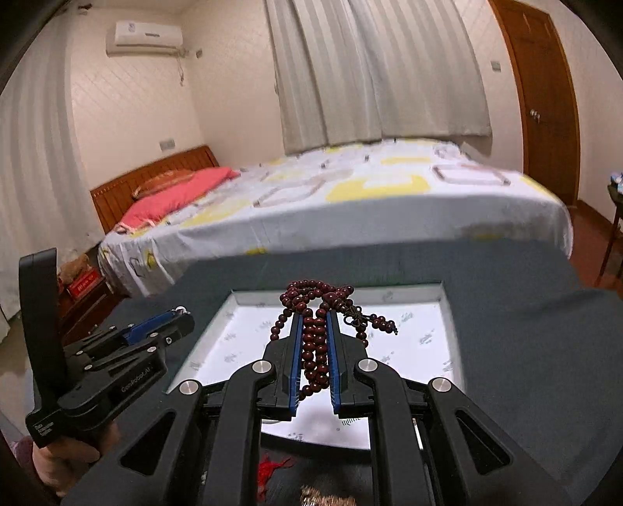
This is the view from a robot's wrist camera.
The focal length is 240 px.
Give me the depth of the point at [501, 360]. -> about 187mm
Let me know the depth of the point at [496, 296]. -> about 269mm
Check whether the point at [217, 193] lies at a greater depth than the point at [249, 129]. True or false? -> false
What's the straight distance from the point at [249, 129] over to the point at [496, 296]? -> about 2178mm
